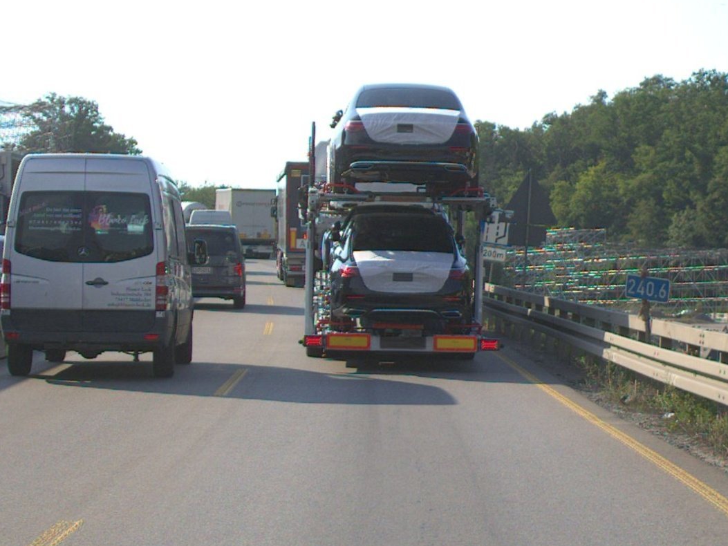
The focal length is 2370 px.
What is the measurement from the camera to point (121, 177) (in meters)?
26.8

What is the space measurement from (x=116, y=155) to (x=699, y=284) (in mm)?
6884

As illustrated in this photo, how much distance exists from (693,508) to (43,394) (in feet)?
38.4

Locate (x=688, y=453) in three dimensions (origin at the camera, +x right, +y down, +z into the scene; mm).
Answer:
(2489, 1372, 18062)

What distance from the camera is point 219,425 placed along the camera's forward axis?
2040cm

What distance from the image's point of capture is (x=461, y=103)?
30.4 meters

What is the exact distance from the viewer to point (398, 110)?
29984mm

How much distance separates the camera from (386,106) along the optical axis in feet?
99.4

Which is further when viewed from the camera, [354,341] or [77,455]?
[354,341]

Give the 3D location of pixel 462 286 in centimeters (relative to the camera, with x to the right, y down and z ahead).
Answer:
(124, 17, 2995)

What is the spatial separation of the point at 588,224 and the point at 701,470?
37.8m

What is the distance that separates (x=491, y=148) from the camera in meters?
29.7

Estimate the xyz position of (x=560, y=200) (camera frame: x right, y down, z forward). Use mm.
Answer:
(3843, -1405, 46298)

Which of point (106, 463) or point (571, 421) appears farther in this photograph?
point (571, 421)

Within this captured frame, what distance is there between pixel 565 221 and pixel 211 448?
29.0 metres

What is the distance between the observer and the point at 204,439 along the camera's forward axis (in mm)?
18699

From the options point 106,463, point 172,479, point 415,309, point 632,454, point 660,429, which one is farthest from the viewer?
point 415,309

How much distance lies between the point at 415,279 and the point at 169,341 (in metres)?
4.42

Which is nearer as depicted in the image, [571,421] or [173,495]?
[173,495]

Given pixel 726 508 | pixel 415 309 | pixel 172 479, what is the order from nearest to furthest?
pixel 726 508
pixel 172 479
pixel 415 309

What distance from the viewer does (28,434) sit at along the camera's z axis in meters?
19.1

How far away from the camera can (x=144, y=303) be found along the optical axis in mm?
26771

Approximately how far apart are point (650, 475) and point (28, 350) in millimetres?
12938
